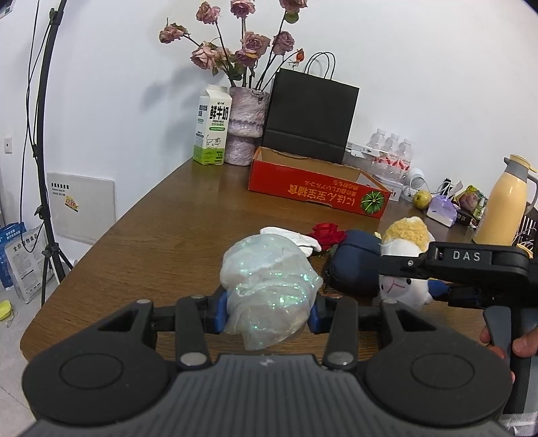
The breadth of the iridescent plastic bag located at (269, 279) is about 5 centimetres.
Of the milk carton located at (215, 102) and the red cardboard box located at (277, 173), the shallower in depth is the red cardboard box.
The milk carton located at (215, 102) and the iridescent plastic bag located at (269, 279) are 64 centimetres apart.
